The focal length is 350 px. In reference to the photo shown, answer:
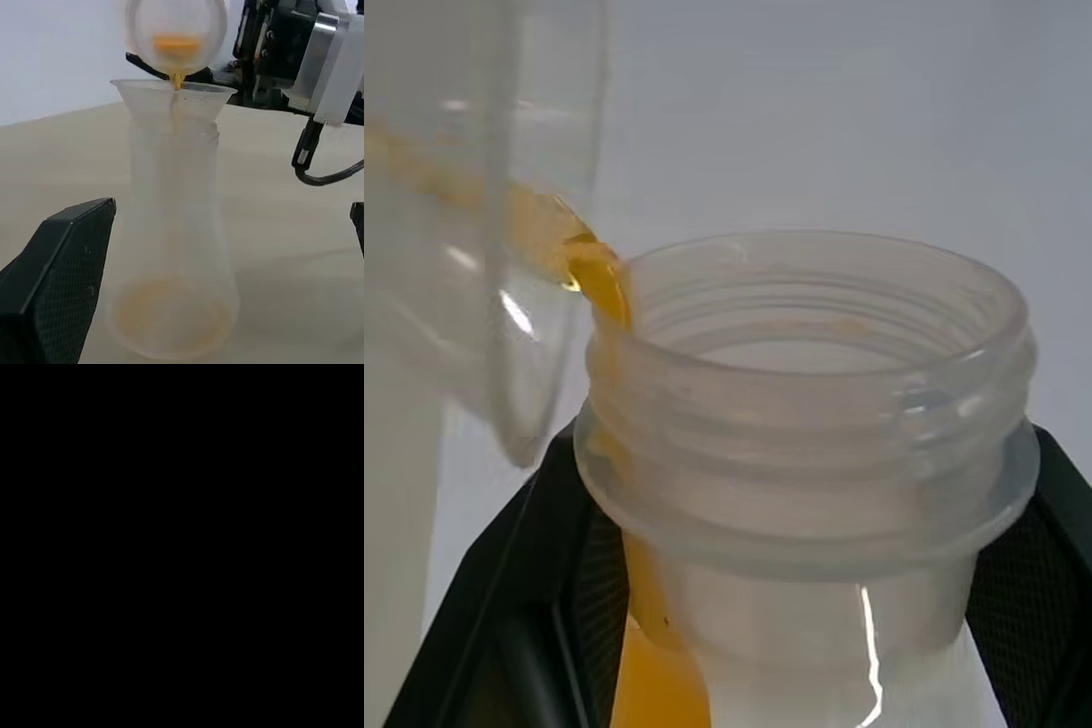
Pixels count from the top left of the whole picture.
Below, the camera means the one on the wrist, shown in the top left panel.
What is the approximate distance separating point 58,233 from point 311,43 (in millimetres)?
173

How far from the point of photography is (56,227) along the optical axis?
0.07 metres

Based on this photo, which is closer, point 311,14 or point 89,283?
point 89,283

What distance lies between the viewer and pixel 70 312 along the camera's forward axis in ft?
0.23

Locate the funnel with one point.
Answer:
[172, 96]

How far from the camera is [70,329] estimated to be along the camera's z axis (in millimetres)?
71

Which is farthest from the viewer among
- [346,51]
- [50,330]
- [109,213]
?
[346,51]

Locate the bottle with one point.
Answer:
(172, 242)

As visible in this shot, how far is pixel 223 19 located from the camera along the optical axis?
7.79 inches

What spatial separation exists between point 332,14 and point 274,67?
0.140ft

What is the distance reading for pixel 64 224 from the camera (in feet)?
0.25

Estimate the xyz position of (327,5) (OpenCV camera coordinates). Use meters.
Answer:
(0.084, -0.102, 0.198)

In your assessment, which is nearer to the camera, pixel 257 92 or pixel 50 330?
pixel 50 330

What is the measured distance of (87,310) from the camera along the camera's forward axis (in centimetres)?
8.0

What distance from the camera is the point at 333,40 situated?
183 mm

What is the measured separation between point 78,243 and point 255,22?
0.18 m

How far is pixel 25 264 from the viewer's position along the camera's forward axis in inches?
2.58

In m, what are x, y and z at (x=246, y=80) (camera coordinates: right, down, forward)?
(0.041, -0.064, 0.220)
